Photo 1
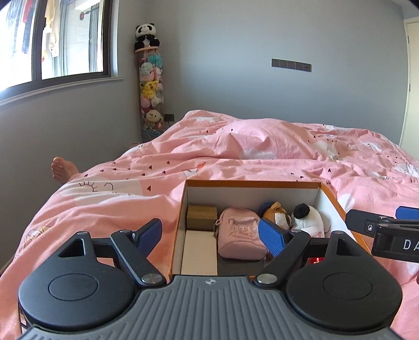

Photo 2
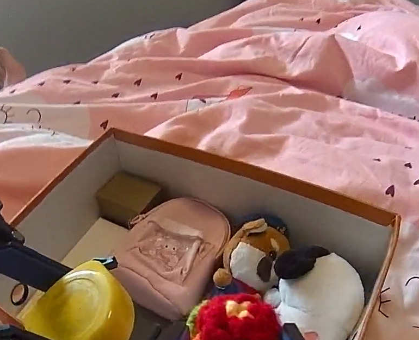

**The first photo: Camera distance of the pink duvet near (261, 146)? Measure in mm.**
710

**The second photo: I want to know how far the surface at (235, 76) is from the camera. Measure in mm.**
662

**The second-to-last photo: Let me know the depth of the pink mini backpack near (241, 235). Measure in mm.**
320

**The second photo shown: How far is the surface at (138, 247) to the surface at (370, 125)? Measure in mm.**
382

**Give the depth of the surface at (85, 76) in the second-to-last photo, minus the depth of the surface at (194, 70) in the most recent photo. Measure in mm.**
600

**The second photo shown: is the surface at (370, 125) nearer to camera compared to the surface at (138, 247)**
No

